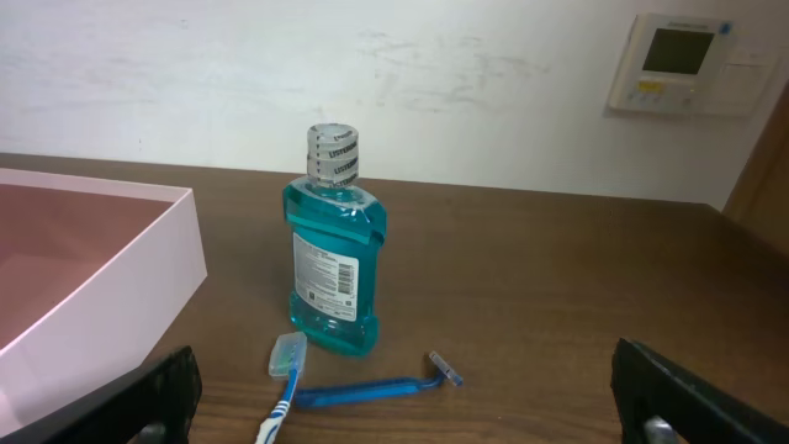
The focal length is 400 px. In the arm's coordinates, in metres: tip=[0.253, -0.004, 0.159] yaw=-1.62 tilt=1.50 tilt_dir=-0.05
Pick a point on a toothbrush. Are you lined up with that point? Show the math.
Toothbrush: at (289, 353)
Spot straight below the gripper: below the picture
Error right in the picture ≈ -0.064 m
Error up in the picture ≈ 0.149 m
Picture right, in the arm's axes = (cos(yaw), sin(yaw)) = (cos(-1.62), sin(-1.62)) = (-0.049, -0.999)
Picture up, in the arm's axes = (-sin(yaw), cos(yaw)) = (0.999, -0.049)
Move = error right · picture right + error up · picture up = -0.064 · (-0.049, -0.999) + 0.149 · (0.999, -0.049) = (0.152, 0.057) m
Goal = tip + move = (0.253, -0.004) + (0.152, 0.057) = (0.405, 0.053) m
Length of the move = √(0.152² + 0.057²) = 0.162 m
Lined up (within 0.02 m)? 0.162 ≥ 0.02, so no
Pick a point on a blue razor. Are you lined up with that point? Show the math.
Blue razor: at (363, 392)
Spot straight below the gripper: below the picture
Error right in the picture ≈ -0.007 m
Error up in the picture ≈ 0.121 m
Picture right, in the arm's axes = (cos(yaw), sin(yaw)) = (cos(-1.62), sin(-1.62)) = (-0.049, -0.999)
Picture up, in the arm's axes = (-sin(yaw), cos(yaw)) = (0.999, -0.049)
Move = error right · picture right + error up · picture up = -0.007 · (-0.049, -0.999) + 0.121 · (0.999, -0.049) = (0.121, 0.001) m
Goal = tip + move = (0.253, -0.004) + (0.121, 0.001) = (0.374, -0.003) m
Length of the move = √(0.121² + 0.001²) = 0.121 m
Lined up (within 0.02 m)? 0.121 ≥ 0.02, so no
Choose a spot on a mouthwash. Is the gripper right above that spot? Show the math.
Mouthwash: at (335, 215)
Spot straight below the gripper: below the picture
Error right in the picture ≈ -0.033 m
Error up in the picture ≈ 0.157 m
Picture right, in the arm's axes = (cos(yaw), sin(yaw)) = (cos(-1.62), sin(-1.62)) = (-0.049, -0.999)
Picture up, in the arm's axes = (-sin(yaw), cos(yaw)) = (0.999, -0.049)
Move = error right · picture right + error up · picture up = -0.033 · (-0.049, -0.999) + 0.157 · (0.999, -0.049) = (0.158, 0.025) m
Goal = tip + move = (0.253, -0.004) + (0.158, 0.025) = (0.411, 0.021) m
Length of the move = √(0.158² + 0.025²) = 0.160 m
Lined up (within 0.02 m)? 0.160 ≥ 0.02, so no
